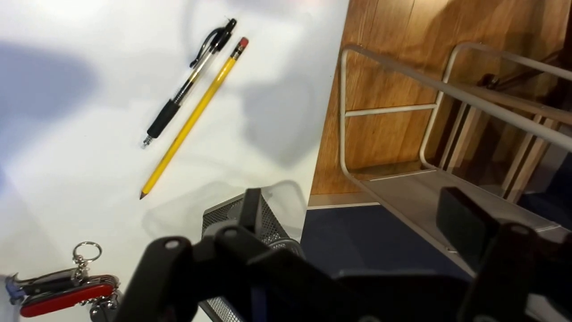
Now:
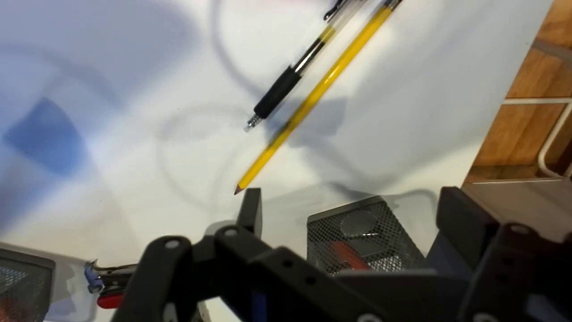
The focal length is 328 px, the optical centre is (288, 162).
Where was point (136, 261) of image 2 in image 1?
[57, 269]
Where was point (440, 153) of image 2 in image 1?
[292, 152]
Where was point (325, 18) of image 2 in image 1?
[190, 66]
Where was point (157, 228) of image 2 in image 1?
[74, 236]
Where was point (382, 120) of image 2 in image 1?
[246, 133]
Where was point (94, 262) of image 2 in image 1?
[14, 276]
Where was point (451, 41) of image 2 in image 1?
[281, 77]
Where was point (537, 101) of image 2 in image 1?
[411, 109]
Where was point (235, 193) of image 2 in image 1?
[140, 198]
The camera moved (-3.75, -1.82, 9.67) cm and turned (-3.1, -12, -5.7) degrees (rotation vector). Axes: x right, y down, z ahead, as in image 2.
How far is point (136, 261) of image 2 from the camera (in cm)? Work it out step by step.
Same point in image 1: (57, 269)
Lens distortion: small
Without the rotation = (57, 269) rotated by (3.1, 12, 5.7) degrees = (143, 222)
Disparity in y = 222 - 261 = -39 px
Pixels from centre = 222 - 162 = 60 px
Depth = (focal length · move down - pixels from centre · move ahead) / disparity = (328 · (-1.82) - 60 · 9.67) / (-39) = (-596.96 - 580.2) / (-39) = -1177.16 / (-39) = 30.2 cm
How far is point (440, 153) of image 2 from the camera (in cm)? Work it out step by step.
Same point in image 1: (292, 152)
Lens distortion: small
Without the rotation = (292, 152) rotated by (3.1, 12, 5.7) degrees = (364, 138)
Disparity in x = 364 - 440 = -76 px
Pixels from centre = 364 - 288 = 76 px
Depth = (focal length · move right - pixels from centre · move ahead) / disparity = (328 · (-3.75) - 76 · 9.67) / (-76) = (-1230 - 734.92) / (-76) = -1964.92 / (-76) = 25.9 cm
